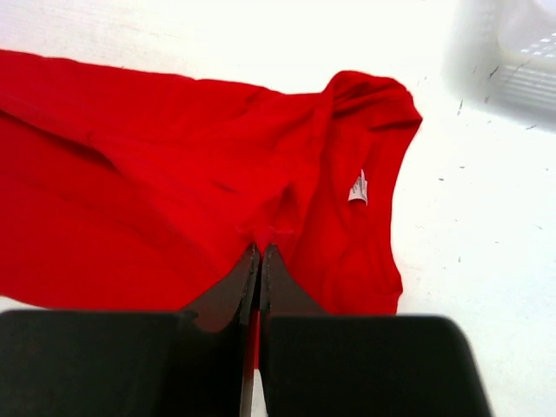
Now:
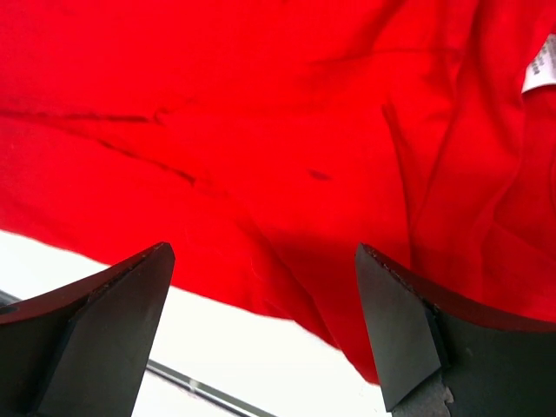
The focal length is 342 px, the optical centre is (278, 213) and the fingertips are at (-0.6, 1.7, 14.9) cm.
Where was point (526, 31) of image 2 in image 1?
[351, 167]
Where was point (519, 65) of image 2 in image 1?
[347, 186]
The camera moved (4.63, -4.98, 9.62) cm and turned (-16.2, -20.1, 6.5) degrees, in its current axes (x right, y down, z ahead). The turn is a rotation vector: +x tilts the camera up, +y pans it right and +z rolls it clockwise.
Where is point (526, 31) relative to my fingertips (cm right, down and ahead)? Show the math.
Match in image 1: (351, 167)
Lens distortion: too large to triangulate
Estimated depth ≈ 14.3 cm
Right of the camera ≈ 10.6 cm
Down from the camera ≈ -7.7 cm
From the fingertips = (right, down, depth) - fingertips = (10.6, -7.7, 14.3) - (-0.6, 1.7, 14.9) = (11.2, -9.4, -0.6) cm
Is that point where the fingertips would close? no
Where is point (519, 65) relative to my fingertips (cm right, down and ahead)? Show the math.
Match in image 1: (347, 186)
Lens distortion: small, but the point shifts too little to triangulate reliably
Estimated depth ≈ 14.6 cm
Right of the camera ≈ 10.5 cm
Down from the camera ≈ -6.4 cm
From the fingertips = (right, down, depth) - fingertips = (10.5, -6.4, 14.6) - (-0.6, 1.7, 14.9) = (11.1, -8.1, -0.3) cm
Is that point where the fingertips would close? no
